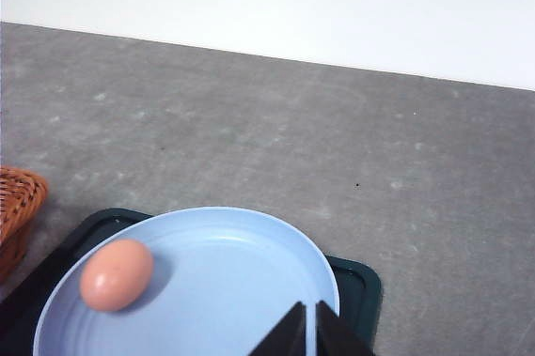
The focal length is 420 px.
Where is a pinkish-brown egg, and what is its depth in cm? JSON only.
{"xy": [116, 276], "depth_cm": 29.5}
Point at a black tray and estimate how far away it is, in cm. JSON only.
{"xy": [360, 290], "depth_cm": 33.9}
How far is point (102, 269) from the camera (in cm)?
29.7
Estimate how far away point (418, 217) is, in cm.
41.1
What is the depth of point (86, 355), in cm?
28.6
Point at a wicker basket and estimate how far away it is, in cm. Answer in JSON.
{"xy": [23, 190], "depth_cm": 33.0}
